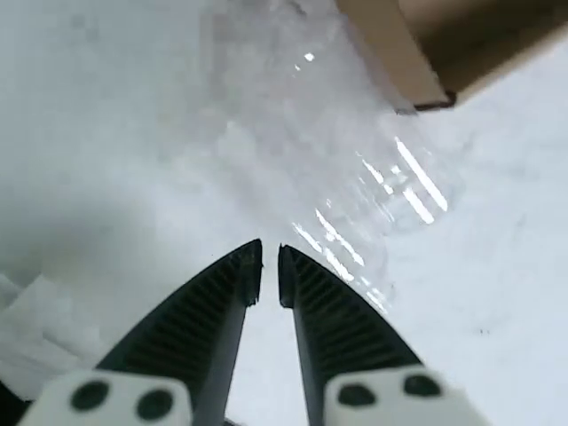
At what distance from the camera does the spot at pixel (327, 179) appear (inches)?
7.8in
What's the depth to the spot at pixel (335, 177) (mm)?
199mm
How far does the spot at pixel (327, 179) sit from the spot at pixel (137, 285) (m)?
0.107m
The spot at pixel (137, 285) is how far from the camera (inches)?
7.7in
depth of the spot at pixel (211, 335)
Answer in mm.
95mm
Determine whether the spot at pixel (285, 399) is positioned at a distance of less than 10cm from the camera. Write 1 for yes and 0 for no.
0
